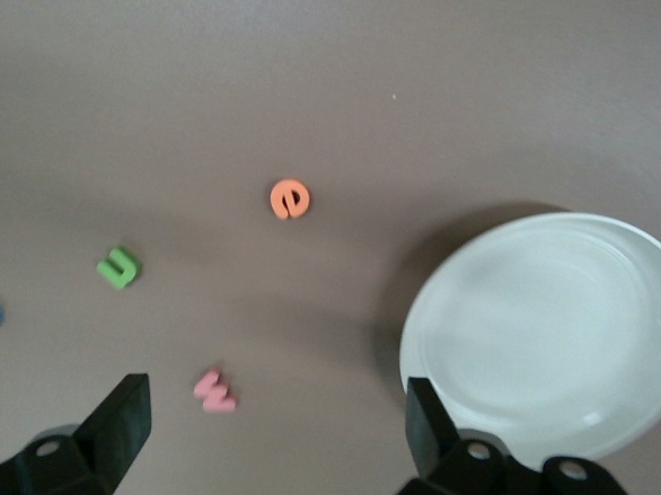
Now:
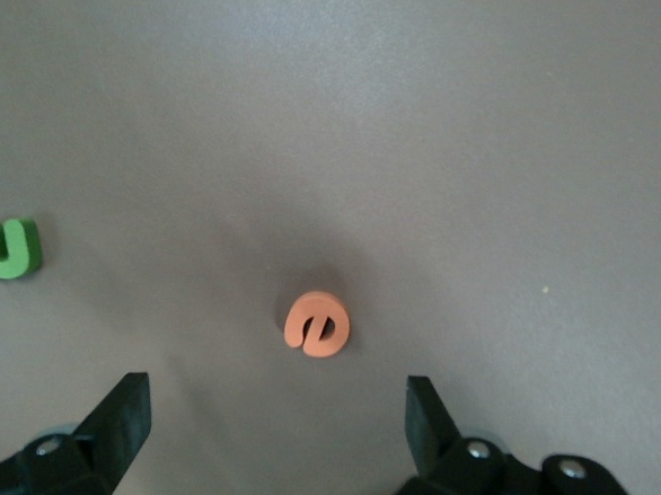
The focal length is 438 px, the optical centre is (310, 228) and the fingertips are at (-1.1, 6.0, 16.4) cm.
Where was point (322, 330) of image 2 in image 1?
[293, 199]
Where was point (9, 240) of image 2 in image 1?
[119, 261]
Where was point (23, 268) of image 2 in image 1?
[134, 272]
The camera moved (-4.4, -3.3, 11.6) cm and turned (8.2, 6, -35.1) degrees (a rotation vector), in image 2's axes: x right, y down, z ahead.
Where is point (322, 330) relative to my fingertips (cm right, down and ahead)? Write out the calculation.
Same point in image 1: (293, 199)
Lens distortion: small
With the camera's turn undone = (293, 199) rotated by (-8.2, -6, 35.1) degrees = (251, 240)
Disparity in y = 240 − 330 = -90 px
Pixels from centre = 240 − 228 = 12 px
Depth = (focal length × move down − pixels from centre × move ahead) ÷ disparity = (438 × (-3.3) − 12 × 11.6) ÷ (-90) = (-1445.4 − 139.2) ÷ (-90) = -1584.6 ÷ (-90) = 17.6 cm
Right of the camera = (x − centre x) × depth ÷ focal length = (322 − 310) × 17.6 ÷ 438 = 0.5 cm
Down from the camera = (y − centre y) × depth ÷ focal length = (330 − 228) × 17.6 ÷ 438 = 4.1 cm
Offset = (right, down, depth) − fingertips = (0.5, 4.1, 17.6) − (-1.1, 6.0, 16.4) = (1.6, -1.9, 1.2) cm
Between the fingers? no
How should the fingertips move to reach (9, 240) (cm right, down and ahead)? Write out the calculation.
Same point in image 1: (119, 261)
Lens distortion: small
With the camera's turn undone = (119, 261) rotated by (-8.2, -6, 35.1) degrees = (62, 187)
Disparity in x = 62 − 9 = 53 px
Pixels from centre = 62 − 310 = -248 px
Depth = (focal length × move right − pixels from centre × move ahead) ÷ disparity = (438 × (-4.4) − (-248) × 11.6) ÷ 53 = (-1927.2 − (-2876.8)) ÷ 53 = 949.6 ÷ 53 = 17.9 cm
Right of the camera ≈ -12.5 cm
Down from the camera ≈ 0.5 cm
Offset = (right, down, depth) − fingertips = (-12.5, 0.5, 17.9) − (-1.1, 6.0, 16.4) = (-11.4, -5.5, 1.5) cm
Between the fingers? no
